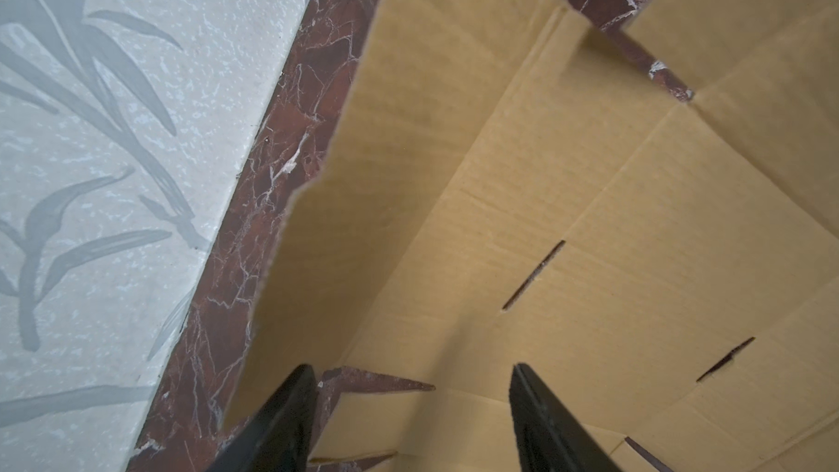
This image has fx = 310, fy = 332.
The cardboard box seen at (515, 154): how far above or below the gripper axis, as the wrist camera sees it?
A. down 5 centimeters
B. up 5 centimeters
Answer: B.
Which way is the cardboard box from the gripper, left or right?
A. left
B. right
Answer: B.
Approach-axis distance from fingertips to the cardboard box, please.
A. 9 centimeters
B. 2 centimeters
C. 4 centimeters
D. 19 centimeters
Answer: C.
